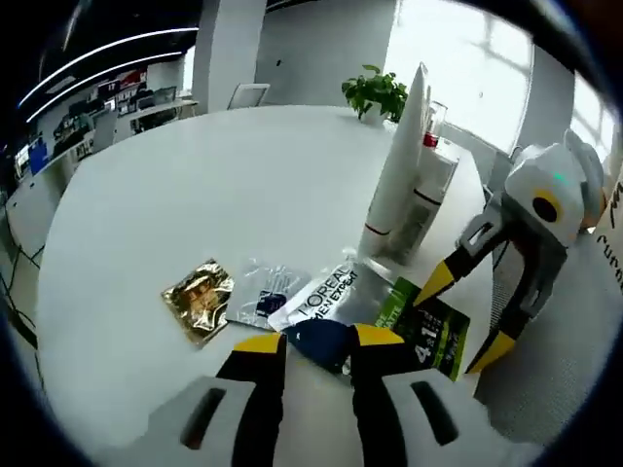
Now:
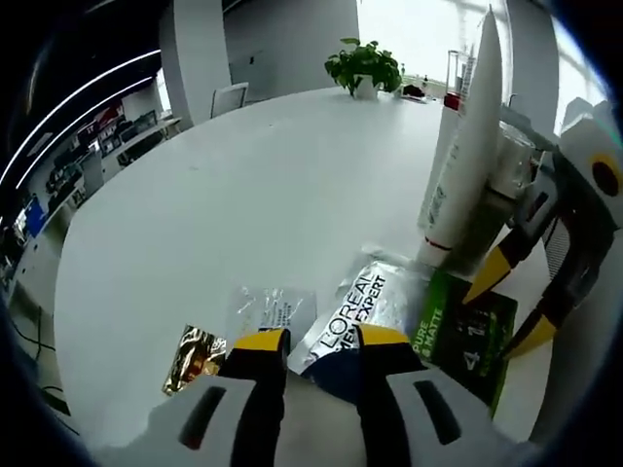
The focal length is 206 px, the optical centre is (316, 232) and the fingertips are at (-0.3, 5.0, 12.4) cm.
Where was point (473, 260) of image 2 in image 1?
[407, 251]
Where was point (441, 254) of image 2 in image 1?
[377, 239]
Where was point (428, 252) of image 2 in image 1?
[369, 237]
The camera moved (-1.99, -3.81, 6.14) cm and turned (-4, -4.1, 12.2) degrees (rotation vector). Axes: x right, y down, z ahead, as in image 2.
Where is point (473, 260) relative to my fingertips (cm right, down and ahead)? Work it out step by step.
In image 1: (407, 251)
Lens distortion: too large to triangulate
Depth ≈ 13.0 cm
Right of the camera ≈ 12.8 cm
Down from the camera ≈ 2.2 cm
From the fingertips = (right, down, depth) − fingertips = (12.8, 2.2, 13.0) − (-0.3, 5.0, 12.4) = (13.1, -2.8, 0.6) cm
Between the fingers? no
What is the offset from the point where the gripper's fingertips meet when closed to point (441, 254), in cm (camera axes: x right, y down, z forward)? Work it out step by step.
In image 1: (377, 239)
Lens distortion: too large to triangulate
Depth ≈ 13.0 cm
Right of the camera ≈ 9.2 cm
Down from the camera ≈ 1.6 cm
From the fingertips = (right, down, depth) − fingertips = (9.2, 1.6, 13.0) − (-0.3, 5.0, 12.4) = (9.5, -3.4, 0.6) cm
Between the fingers? no
